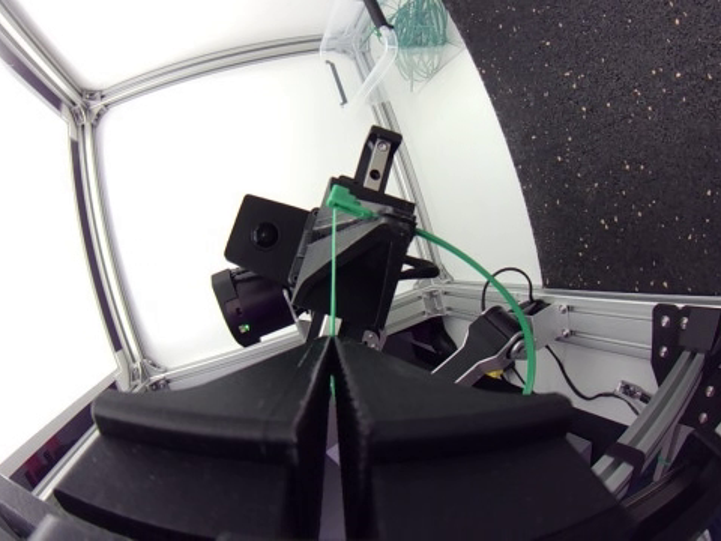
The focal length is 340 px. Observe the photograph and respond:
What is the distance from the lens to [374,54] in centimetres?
76.0

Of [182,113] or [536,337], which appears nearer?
[536,337]

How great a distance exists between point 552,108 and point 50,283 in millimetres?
867

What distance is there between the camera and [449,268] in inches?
31.78

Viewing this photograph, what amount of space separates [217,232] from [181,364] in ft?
1.064

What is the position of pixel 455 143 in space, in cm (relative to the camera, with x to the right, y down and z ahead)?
(19.2, -24.9, 62.7)

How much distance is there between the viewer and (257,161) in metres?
0.747

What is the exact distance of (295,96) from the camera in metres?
0.770

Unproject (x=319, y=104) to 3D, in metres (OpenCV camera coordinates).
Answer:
(-0.100, -0.420, 0.789)

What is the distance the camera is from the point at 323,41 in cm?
60.3

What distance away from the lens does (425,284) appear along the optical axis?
2.718 ft

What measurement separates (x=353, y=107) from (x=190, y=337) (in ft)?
2.024

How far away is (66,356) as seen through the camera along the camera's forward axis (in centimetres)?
42.8

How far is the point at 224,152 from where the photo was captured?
723 mm

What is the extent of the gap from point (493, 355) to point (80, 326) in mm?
737

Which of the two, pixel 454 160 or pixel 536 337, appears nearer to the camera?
pixel 536 337

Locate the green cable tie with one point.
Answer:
(338, 202)

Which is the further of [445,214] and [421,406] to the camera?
[445,214]
